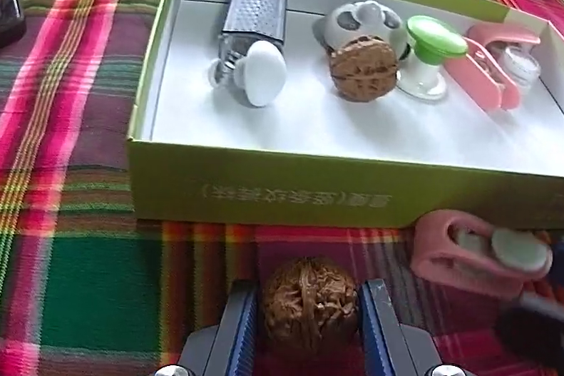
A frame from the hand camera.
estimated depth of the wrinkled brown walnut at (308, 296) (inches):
4.3
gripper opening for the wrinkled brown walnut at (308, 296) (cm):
2.4
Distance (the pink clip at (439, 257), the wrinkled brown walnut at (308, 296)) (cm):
5.5
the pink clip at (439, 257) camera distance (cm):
14.1
